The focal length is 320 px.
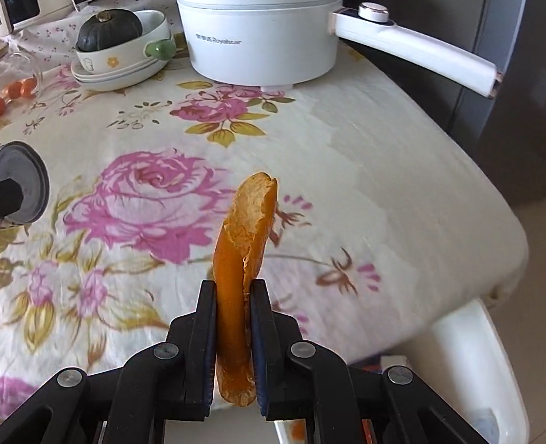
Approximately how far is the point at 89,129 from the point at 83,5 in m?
0.313

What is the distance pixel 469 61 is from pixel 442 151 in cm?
10.8

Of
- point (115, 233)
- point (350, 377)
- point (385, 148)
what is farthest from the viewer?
point (385, 148)

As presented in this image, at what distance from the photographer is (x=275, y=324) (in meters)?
0.094

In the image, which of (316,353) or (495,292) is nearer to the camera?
(316,353)

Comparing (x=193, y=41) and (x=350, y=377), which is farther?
(x=193, y=41)

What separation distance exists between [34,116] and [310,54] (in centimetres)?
43.6

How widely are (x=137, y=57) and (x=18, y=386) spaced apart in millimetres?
415

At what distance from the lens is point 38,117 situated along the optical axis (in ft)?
1.243

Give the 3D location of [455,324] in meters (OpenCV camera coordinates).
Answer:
(0.203, 0.112, 0.293)

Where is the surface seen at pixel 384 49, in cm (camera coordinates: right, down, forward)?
(13.4, -19.3, 30.7)

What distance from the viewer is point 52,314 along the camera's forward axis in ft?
0.679

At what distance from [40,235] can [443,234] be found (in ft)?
1.251

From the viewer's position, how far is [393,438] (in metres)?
0.054

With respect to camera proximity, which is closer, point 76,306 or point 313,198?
point 76,306

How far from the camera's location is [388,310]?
0.214 metres

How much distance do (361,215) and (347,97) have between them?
187mm

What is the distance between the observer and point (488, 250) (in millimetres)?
240

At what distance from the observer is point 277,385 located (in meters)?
0.069

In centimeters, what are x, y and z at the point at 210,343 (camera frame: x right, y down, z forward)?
(-1.7, 3.5, 8.5)

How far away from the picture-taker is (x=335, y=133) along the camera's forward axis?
0.330m

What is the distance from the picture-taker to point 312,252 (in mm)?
244

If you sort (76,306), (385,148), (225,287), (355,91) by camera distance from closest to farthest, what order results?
(225,287)
(76,306)
(385,148)
(355,91)
